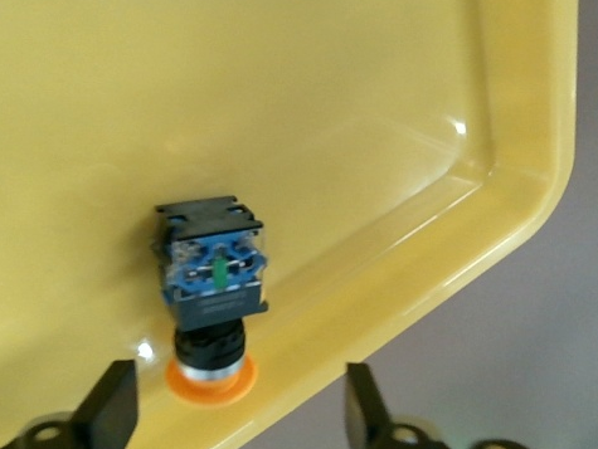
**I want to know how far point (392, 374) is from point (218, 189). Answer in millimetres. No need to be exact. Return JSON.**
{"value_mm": 181}

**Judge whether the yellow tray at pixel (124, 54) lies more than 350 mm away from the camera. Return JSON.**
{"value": false}

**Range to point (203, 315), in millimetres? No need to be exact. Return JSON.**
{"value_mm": 181}

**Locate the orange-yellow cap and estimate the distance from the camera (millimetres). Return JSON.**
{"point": [212, 389], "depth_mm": 202}

